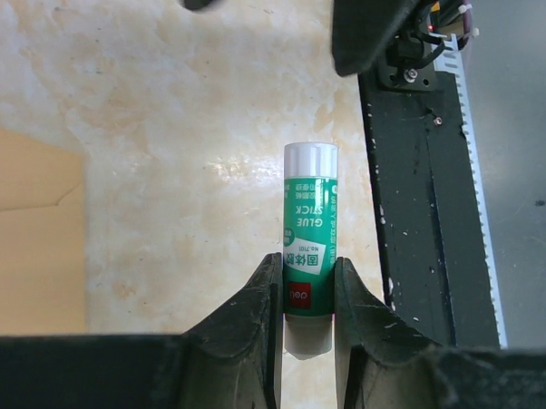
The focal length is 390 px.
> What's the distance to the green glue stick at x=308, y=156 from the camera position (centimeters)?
13.3 cm.
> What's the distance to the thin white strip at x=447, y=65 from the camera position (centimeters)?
42.1 cm.
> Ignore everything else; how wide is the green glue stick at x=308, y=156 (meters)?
0.018 m.
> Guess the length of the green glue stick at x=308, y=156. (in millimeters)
74 mm.
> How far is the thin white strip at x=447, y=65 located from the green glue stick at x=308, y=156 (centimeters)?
35.5 cm.
